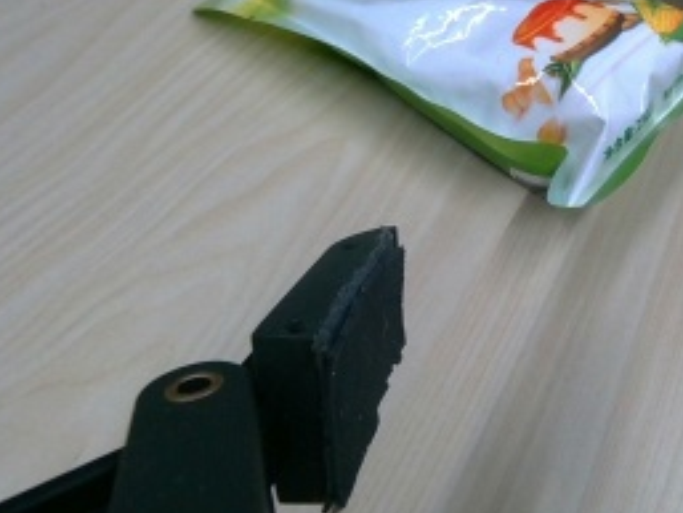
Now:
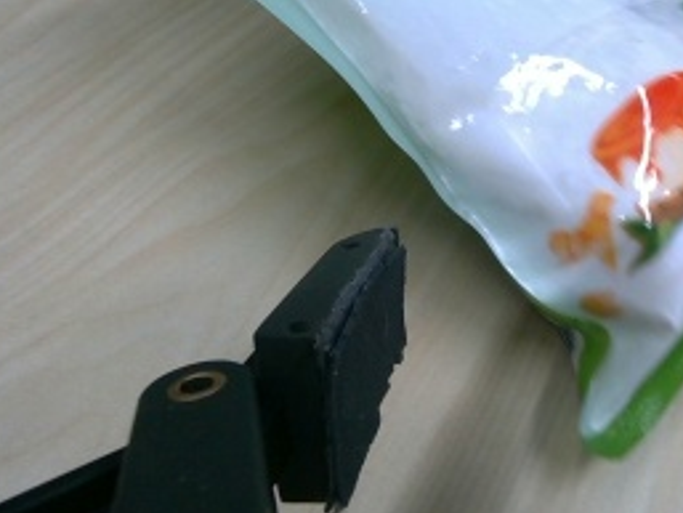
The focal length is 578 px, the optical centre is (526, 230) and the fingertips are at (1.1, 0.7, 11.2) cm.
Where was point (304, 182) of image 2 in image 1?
[316, 161]
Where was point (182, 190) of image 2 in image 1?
[218, 174]
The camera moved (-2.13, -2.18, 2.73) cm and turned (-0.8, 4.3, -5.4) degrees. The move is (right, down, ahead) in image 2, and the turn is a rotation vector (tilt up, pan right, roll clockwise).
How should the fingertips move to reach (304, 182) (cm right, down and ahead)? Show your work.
Same point in image 1: (316, 161)
Lens distortion: small
With the camera's turn undone = (316, 161) rotated by (0.8, -4.3, 5.4) degrees = (273, 128)
Parallax in y = 128 − 182 = -54 px
Pixels from centre = 128 − 230 = -102 px
Depth = (focal length × move down − pixels from centre × move ahead) / parallax = (578 × (-2.18) − (-102) × 2.73) / (-54) = (-1260.04 − (-278.46)) / (-54) = -981.58 / (-54) = 18.2 cm
Right of the camera = (x − centre x) × depth / focal length = (304 − 526) × 18.2 / 578 = -7.0 cm
Down from the camera = (y − centre y) × depth / focal length = (182 − 230) × 18.2 / 578 = -1.5 cm
From the fingertips = (right, down, depth) − fingertips = (-7.0, -1.5, 18.2) − (1.1, 0.7, 11.2) = (-8.1, -2.2, 7.0) cm
Would closing now pinch that exact spot? no
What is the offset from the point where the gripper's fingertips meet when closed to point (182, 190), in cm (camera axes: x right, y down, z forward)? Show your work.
Same point in image 1: (218, 174)
Lens distortion: small
With the camera's turn undone = (218, 174) rotated by (0.8, -4.3, 5.4) degrees = (167, 131)
Parallax in y = 131 − 190 = -59 px
Pixels from centre = 131 − 230 = -99 px
Depth = (focal length × move down − pixels from centre × move ahead) / parallax = (578 × (-2.18) − (-99) × 2.73) / (-59) = (-1260.04 − (-270.27)) / (-59) = -989.77 / (-59) = 16.8 cm
Right of the camera = (x − centre x) × depth / focal length = (182 − 526) × 16.8 / 578 = -10.0 cm
Down from the camera = (y − centre y) × depth / focal length = (190 − 230) × 16.8 / 578 = -1.2 cm
From the fingertips = (right, down, depth) − fingertips = (-10.0, -1.2, 16.8) − (1.1, 0.7, 11.2) = (-11.1, -1.9, 5.6) cm
Would closing now pinch that exact spot? no
